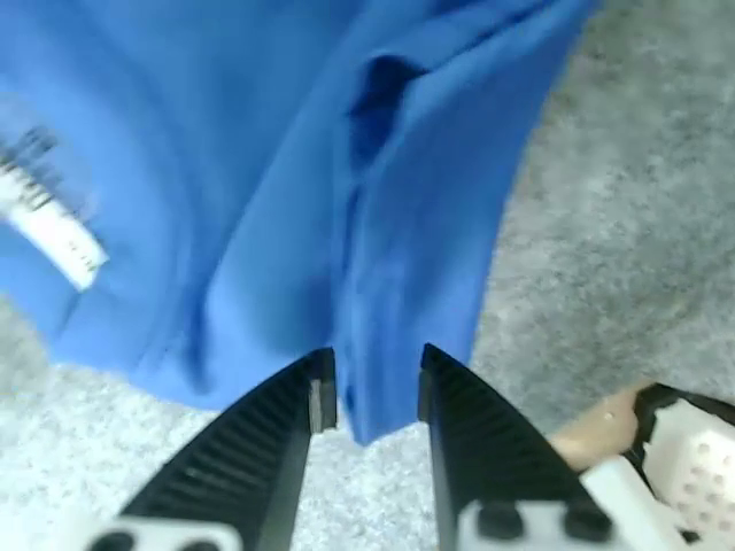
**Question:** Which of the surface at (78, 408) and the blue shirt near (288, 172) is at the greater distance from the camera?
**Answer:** The surface at (78, 408)

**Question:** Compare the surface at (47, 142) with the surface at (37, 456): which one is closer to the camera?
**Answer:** The surface at (47, 142)

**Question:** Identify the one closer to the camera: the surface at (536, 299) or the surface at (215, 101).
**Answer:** The surface at (215, 101)

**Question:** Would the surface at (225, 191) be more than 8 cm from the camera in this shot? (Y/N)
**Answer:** Y

